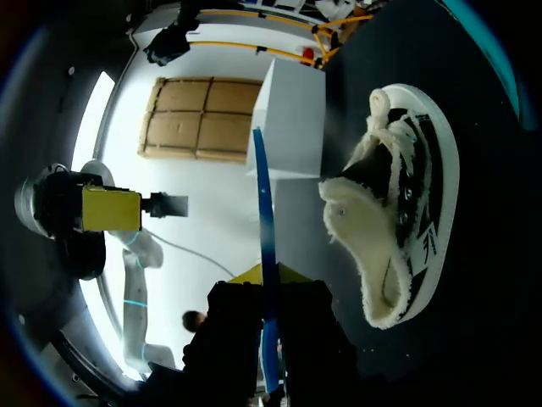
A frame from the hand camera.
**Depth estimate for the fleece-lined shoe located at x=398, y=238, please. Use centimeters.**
about 8.9 cm

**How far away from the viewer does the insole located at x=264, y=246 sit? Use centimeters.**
about 9.5 cm

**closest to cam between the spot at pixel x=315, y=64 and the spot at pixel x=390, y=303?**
the spot at pixel x=390, y=303

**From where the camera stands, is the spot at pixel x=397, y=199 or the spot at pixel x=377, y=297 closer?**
the spot at pixel x=397, y=199

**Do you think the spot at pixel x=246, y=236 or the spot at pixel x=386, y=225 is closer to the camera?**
the spot at pixel x=386, y=225

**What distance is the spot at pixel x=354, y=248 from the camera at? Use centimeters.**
about 16.2 cm

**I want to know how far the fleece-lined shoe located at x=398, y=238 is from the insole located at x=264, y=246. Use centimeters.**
about 8.2 cm

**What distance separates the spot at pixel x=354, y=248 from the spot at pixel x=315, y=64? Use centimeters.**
about 160.2 cm

